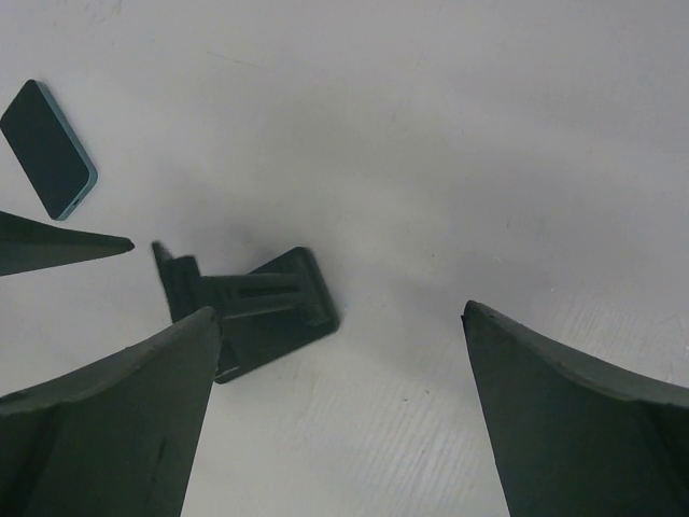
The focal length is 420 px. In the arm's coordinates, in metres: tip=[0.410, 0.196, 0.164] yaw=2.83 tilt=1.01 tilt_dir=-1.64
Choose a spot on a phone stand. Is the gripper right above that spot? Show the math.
Phone stand: at (273, 309)
Going straight down, the gripper lands at: (420, 307)
Offset right in the image ≈ -0.080 m
Offset up in the image ≈ 0.000 m
Image right, in the arm's axes = (cos(yaw), sin(yaw)) = (cos(2.83), sin(2.83)) = (-0.952, 0.307)
Image up, in the arm's axes = (-sin(yaw), cos(yaw)) = (-0.307, -0.952)
Move = offset right × image right + offset up × image up = -0.080 × (-0.952, 0.307) + 0.000 × (-0.307, -0.952) = (0.076, -0.025) m
New position = tip + move = (0.410, 0.196) + (0.076, -0.025) = (0.486, 0.171) m
Distance to move = √(0.076² + (-0.025)²) = 0.080 m
Lined up (within 0.02 m)? 0.080 ≥ 0.02, so no
